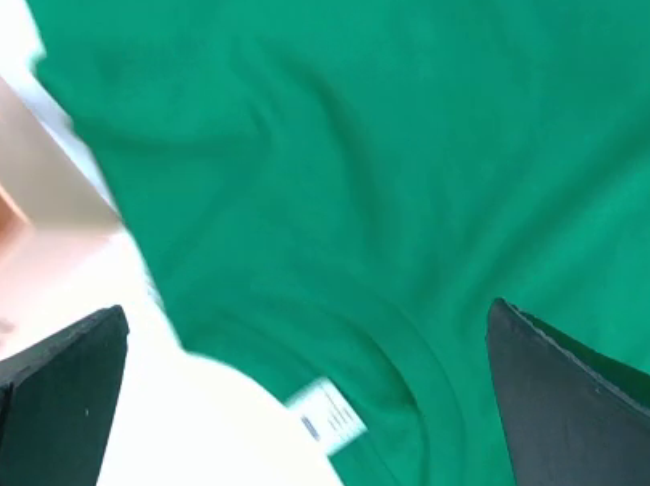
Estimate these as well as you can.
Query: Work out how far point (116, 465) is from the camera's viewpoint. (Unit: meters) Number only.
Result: 0.366
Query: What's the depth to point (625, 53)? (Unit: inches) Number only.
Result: 12.0
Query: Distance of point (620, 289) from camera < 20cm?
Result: No.
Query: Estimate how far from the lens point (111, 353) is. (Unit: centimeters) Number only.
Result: 13.7
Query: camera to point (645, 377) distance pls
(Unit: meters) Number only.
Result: 0.099
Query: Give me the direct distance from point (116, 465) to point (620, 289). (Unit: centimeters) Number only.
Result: 29.3
